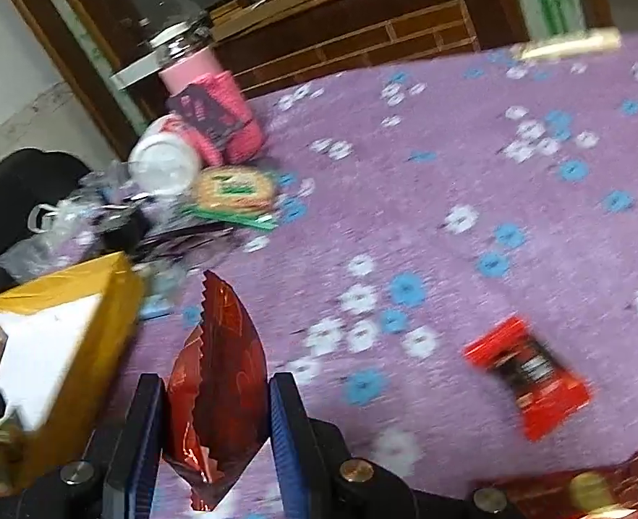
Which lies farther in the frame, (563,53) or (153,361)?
(563,53)

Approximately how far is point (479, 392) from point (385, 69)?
464mm

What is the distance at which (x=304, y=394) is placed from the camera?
241 mm

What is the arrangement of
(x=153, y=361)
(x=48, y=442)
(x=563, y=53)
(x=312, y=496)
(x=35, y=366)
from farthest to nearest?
(x=563, y=53)
(x=35, y=366)
(x=153, y=361)
(x=48, y=442)
(x=312, y=496)

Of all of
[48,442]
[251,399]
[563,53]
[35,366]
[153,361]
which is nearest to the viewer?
[251,399]

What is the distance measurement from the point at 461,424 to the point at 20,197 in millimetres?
1475

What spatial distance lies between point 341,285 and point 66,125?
5.896 ft

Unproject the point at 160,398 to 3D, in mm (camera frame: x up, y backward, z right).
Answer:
(-36, -104, -39)

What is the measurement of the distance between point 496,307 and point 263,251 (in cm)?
19.7

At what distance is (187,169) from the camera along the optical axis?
1.672ft

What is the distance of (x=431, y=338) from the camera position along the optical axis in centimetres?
24.1

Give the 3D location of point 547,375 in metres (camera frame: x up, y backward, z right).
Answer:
(-0.051, -0.184, 0.110)

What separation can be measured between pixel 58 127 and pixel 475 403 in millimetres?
1904

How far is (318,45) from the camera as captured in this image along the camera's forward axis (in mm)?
1078

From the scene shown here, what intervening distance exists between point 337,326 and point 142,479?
0.670ft

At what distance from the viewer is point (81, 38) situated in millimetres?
1396

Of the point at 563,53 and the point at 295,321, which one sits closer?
the point at 295,321

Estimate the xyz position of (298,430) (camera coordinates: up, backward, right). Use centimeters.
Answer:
(-3.6, -9.1, -0.3)

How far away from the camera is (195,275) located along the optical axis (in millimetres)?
373

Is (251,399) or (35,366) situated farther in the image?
(35,366)

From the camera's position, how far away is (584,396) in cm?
17.4

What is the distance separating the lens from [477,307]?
244 mm

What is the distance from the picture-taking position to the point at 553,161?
30.9 centimetres
